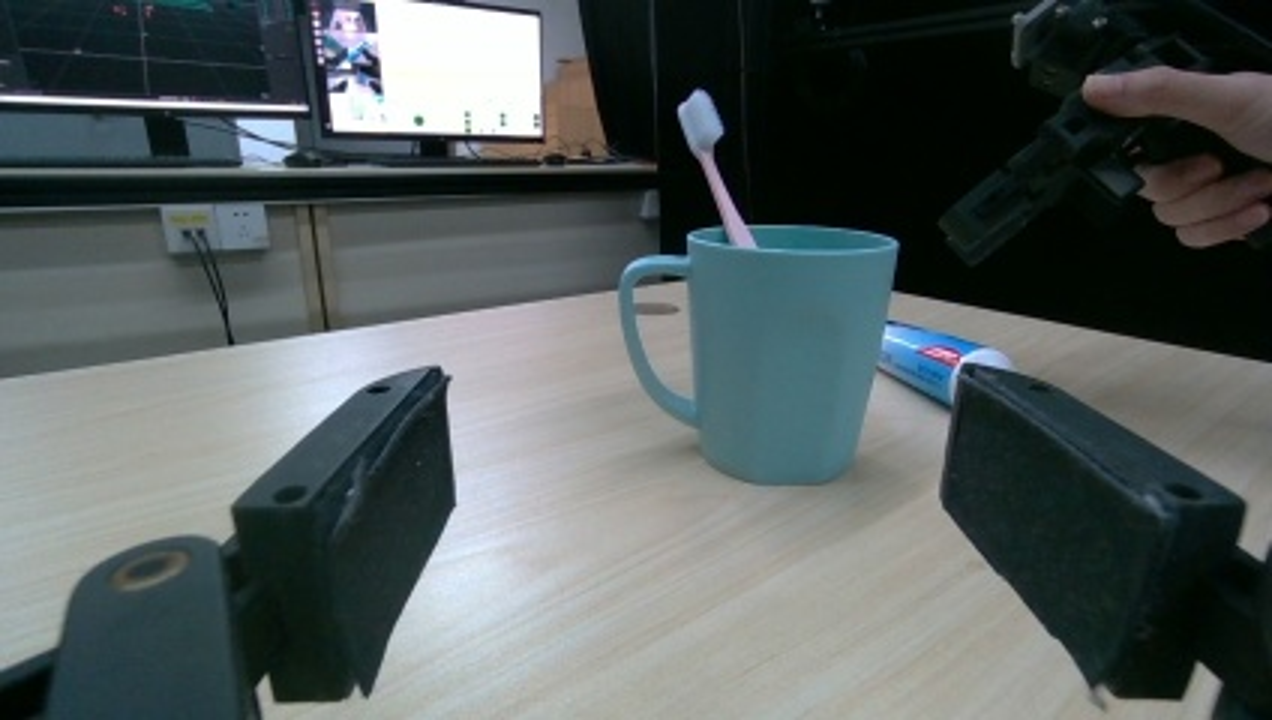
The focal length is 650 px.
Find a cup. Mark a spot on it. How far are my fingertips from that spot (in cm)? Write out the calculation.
Where the fingertips would meet: at (691, 403), depth ≈ 11.4 cm
Cup: at (787, 352), depth ≈ 25.3 cm
Forward = object depth − fingertip depth = 25.3 − 11.4 = 13.9 cm
Right of the fingertips ≈ 4.9 cm
Down from the fingertips ≈ -1.1 cm
Distance = √(forward² + right² + down²) = √(13.9² + 4.9² + (-1.1)²) = 14.8 cm
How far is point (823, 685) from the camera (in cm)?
17.4
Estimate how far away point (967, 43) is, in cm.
119.3
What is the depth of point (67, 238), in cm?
109.5
